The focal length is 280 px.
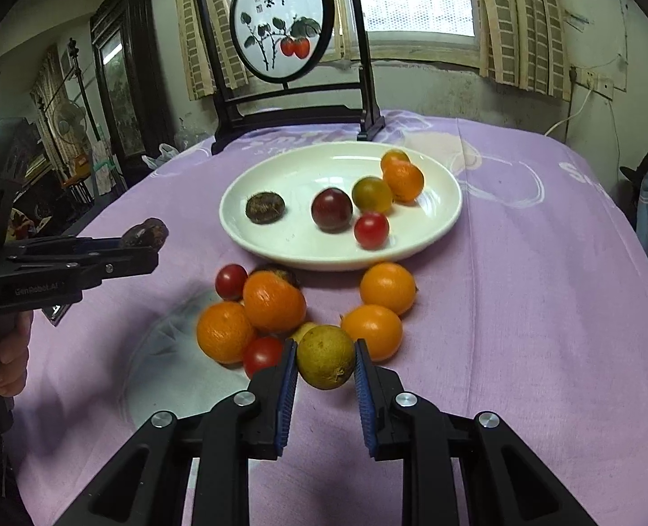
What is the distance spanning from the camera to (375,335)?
0.154m

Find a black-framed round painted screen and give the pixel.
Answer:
(280, 30)

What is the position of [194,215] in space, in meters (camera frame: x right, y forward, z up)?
(-0.177, 0.348, 0.067)

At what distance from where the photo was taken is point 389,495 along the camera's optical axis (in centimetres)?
10.4

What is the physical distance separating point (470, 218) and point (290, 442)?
10.13 inches

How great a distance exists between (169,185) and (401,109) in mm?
925

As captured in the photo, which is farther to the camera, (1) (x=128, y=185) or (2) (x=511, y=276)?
(1) (x=128, y=185)

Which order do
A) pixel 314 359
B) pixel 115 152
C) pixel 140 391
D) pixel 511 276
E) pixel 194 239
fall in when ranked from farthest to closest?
pixel 115 152
pixel 194 239
pixel 511 276
pixel 140 391
pixel 314 359

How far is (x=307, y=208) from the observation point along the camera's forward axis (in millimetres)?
301

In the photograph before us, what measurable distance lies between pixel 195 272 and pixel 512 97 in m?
1.149

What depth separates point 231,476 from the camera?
0.044 meters

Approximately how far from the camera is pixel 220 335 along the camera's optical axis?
0.163 metres

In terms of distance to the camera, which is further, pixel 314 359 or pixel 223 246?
pixel 223 246

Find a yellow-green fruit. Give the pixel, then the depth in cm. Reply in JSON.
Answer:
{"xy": [326, 356], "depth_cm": 10.3}

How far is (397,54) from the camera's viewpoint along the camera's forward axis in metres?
0.816

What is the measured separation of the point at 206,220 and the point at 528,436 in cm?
38.7

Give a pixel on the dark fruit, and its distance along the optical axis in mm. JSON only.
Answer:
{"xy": [145, 236], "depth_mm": 168}

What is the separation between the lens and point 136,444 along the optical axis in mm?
48

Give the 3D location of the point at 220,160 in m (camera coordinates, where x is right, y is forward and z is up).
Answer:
(-0.202, 0.490, 0.203)

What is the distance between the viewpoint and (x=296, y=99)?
3.588ft
